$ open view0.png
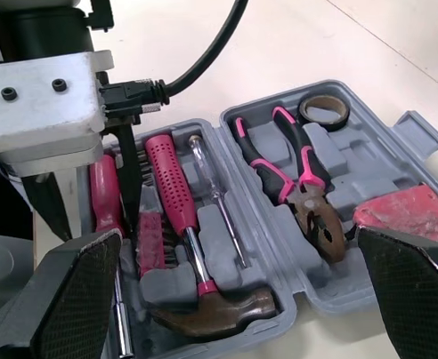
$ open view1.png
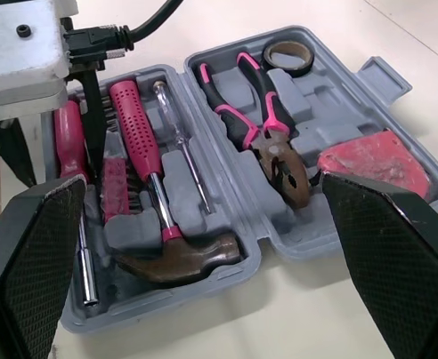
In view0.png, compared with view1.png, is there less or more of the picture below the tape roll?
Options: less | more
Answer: less
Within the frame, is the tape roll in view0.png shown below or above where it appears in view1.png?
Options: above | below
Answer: below
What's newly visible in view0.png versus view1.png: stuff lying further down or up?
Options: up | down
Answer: up
